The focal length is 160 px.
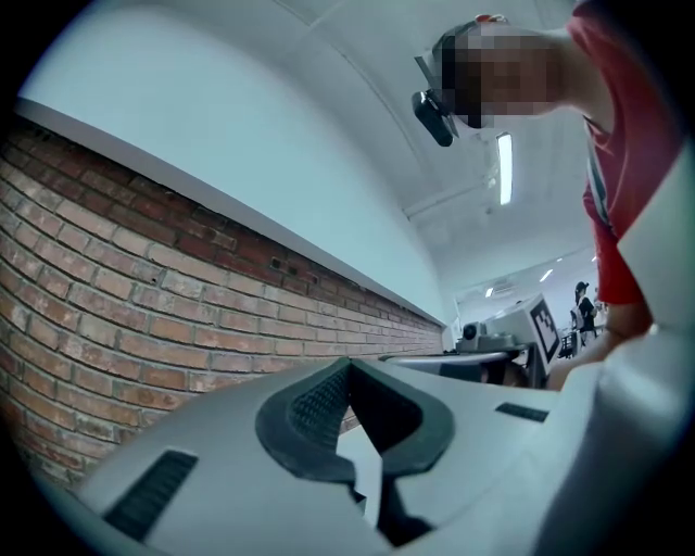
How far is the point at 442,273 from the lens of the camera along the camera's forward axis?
319.4 cm

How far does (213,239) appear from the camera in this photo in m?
0.42

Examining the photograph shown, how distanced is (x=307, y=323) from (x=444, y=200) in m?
2.36

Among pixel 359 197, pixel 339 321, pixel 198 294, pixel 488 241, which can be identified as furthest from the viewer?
pixel 488 241

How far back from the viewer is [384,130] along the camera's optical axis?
1474 millimetres

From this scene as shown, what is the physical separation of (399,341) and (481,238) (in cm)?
321.8

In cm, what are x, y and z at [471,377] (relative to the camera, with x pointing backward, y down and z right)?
(-8.9, 7.1, 8.8)

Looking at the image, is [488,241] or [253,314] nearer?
[253,314]

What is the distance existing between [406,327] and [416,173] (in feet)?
6.63

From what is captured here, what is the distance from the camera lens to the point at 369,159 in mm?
1705

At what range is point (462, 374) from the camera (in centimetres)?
9.1

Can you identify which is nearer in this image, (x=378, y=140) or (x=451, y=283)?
(x=378, y=140)

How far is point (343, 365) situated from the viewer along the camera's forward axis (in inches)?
3.86

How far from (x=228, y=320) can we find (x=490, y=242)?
412.4cm

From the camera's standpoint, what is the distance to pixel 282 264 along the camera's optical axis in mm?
612

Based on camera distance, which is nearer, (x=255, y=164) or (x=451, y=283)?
(x=255, y=164)

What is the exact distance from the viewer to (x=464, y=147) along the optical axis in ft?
5.20

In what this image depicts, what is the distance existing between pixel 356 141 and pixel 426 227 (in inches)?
77.22

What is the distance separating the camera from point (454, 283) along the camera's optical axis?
3007mm

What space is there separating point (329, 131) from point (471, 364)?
1567 mm

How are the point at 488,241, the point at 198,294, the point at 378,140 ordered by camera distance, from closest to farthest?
the point at 198,294, the point at 378,140, the point at 488,241

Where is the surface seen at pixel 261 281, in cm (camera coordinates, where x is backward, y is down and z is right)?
(-52.4, 1.4, -29.7)

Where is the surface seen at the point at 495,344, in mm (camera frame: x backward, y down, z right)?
(-113, 61, 134)
